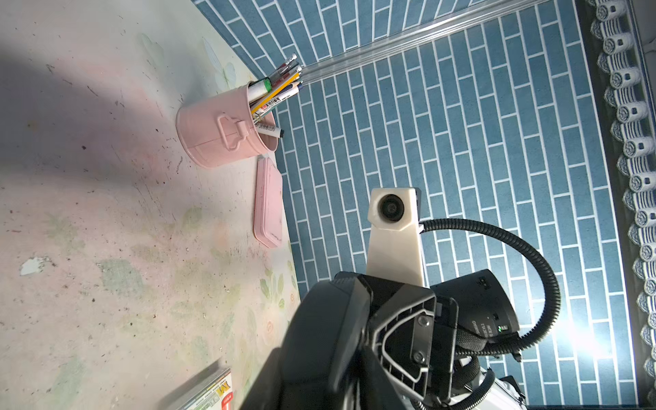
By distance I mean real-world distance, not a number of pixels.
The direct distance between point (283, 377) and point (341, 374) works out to 0.7 inches.
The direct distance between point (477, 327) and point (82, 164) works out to 14.8 inches.
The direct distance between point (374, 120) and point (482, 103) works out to 10.8 inches.
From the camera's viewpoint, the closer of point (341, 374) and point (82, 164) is point (341, 374).
